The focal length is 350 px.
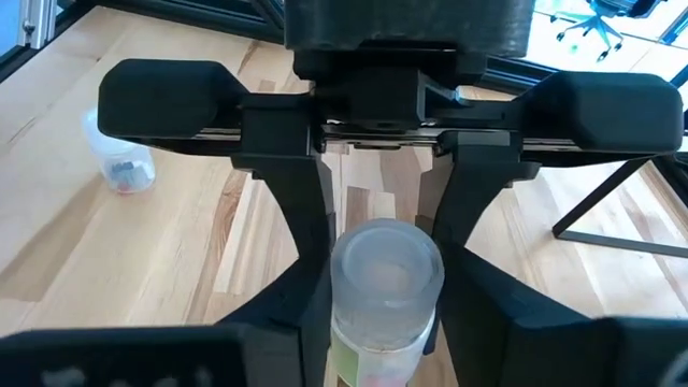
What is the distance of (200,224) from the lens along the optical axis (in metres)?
0.258

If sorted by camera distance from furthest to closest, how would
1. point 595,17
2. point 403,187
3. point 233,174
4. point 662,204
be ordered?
point 595,17, point 662,204, point 403,187, point 233,174

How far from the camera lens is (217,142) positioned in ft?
0.367

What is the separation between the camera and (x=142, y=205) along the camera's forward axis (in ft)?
0.840

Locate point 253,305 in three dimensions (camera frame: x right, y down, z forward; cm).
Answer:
(-1.9, 2.1, 6.6)

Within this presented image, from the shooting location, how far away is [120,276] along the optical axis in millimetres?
222

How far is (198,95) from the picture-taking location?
0.093m

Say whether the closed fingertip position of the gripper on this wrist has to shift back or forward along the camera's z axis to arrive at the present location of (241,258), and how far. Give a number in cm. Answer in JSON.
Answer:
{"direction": "forward", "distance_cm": 13.9}

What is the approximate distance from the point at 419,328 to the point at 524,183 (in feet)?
1.046

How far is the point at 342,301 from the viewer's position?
0.315ft

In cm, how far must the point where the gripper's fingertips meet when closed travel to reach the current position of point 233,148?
6.1

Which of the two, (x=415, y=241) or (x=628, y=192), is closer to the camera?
(x=415, y=241)

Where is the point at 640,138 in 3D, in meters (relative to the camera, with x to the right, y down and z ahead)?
(0.068, -0.013, 0.082)

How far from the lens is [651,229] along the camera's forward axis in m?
0.366

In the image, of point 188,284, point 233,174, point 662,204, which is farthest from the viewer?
point 662,204

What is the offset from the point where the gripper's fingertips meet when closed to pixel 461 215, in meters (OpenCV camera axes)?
(0.028, -0.011, 0.012)

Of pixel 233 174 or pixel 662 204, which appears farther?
pixel 662 204

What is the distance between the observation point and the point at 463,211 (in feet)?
0.397

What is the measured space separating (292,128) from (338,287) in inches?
1.94

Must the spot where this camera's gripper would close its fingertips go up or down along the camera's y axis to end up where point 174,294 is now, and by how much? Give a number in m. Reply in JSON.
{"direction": "down", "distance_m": 0.045}

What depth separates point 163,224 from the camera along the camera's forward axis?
25.1 cm

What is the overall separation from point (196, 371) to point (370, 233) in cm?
6.9

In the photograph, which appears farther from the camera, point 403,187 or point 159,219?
point 403,187

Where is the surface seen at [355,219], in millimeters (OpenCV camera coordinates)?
(3, 21, 292)

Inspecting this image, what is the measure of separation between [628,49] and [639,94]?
3862 mm

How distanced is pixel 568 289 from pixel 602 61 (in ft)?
10.977

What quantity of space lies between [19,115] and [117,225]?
5.60 inches
